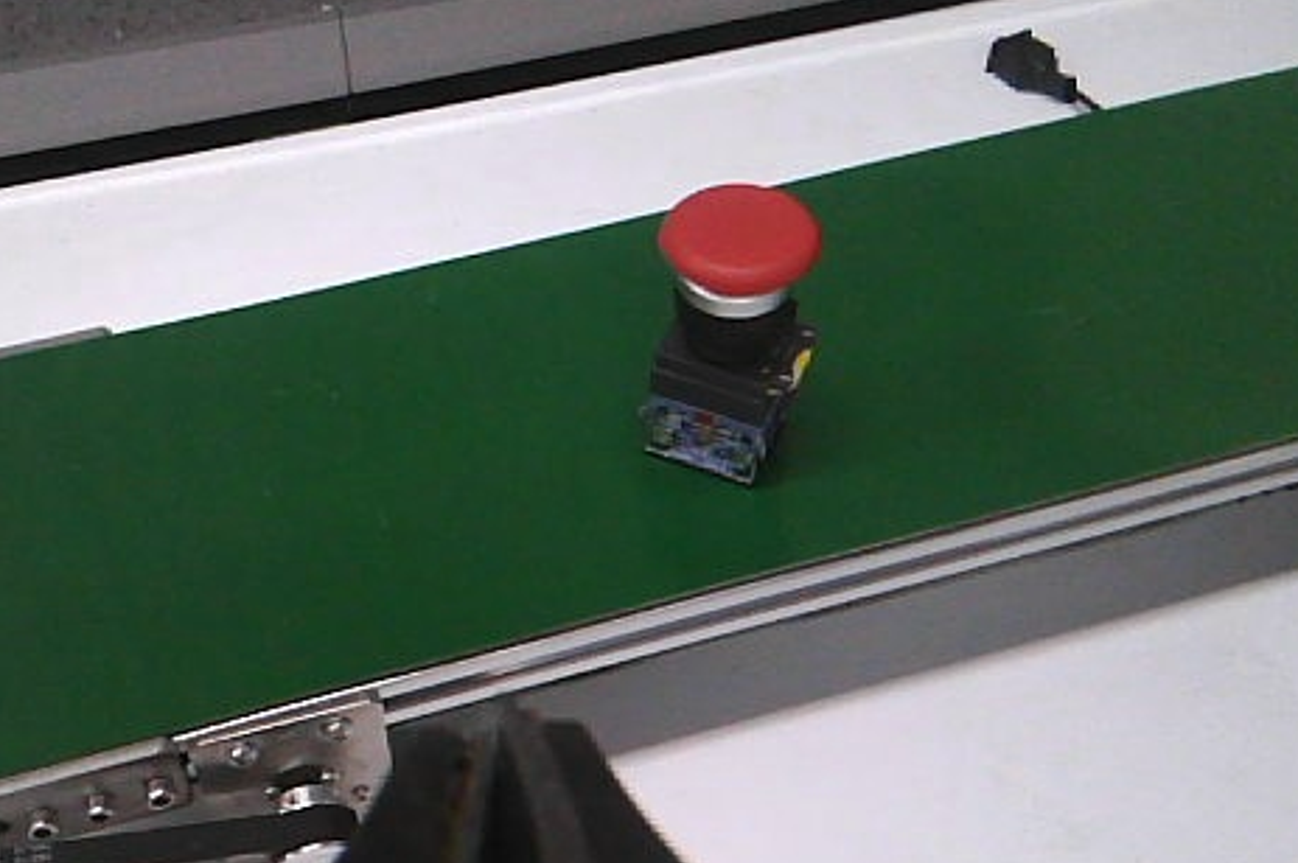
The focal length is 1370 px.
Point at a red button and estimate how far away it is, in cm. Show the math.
Pixel: (738, 239)
Edges: (660, 240), (820, 240)
Apparent size = 820 - 660 = 160 px
True size ≈ 3.7 cm
Distance from the camera = focal length × true size / apparent size = 1370 × 3.7 / 160 = 31.7 cm
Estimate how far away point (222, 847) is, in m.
0.34
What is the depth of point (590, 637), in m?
0.35
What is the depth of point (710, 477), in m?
0.38
